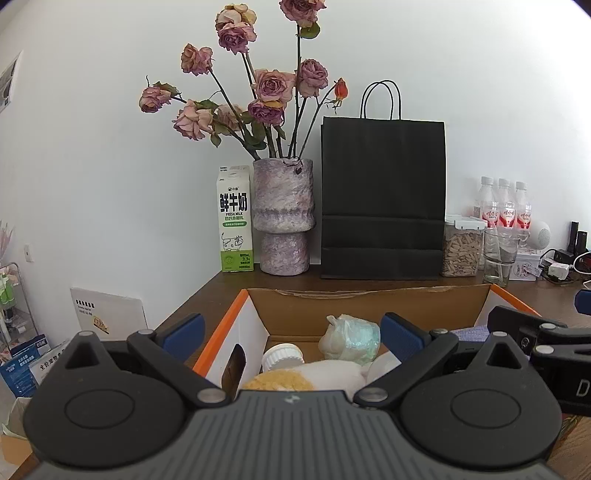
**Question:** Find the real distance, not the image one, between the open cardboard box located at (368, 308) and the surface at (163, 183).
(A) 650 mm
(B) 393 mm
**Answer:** A

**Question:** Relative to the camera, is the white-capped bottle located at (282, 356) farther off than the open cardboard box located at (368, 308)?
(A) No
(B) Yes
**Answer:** A

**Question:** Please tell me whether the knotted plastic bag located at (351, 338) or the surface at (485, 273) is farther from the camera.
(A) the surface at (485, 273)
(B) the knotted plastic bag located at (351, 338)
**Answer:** A

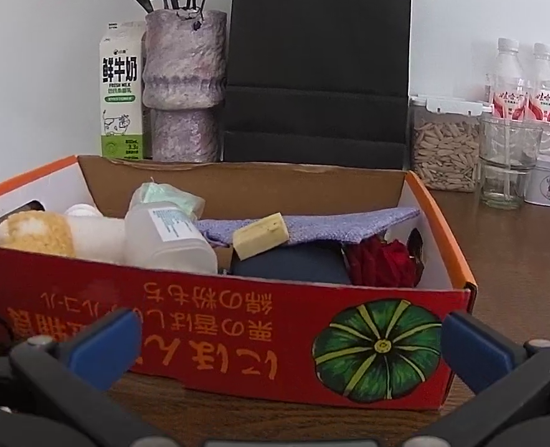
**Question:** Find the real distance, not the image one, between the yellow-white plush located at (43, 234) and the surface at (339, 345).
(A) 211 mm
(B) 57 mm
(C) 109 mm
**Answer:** A

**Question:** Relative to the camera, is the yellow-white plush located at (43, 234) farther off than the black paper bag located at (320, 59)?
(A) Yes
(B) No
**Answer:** B

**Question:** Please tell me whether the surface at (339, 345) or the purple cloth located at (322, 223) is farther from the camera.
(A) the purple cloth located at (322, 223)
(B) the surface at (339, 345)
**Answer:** A

